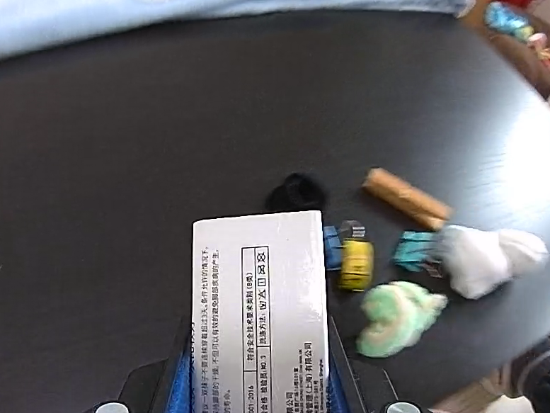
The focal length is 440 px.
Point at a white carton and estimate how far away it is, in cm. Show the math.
Pixel: (258, 344)
Opposite edges: (191, 347), (327, 347)
Apparent size = 327 - 191 = 136 px
Actual size ~ 3.2 cm
Distance from the camera = focal length * actual size / apparent size = 440 * 3.2 / 136 = 10.4 cm
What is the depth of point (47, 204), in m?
0.259
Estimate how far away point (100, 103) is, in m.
0.315
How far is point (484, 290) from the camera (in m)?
0.247
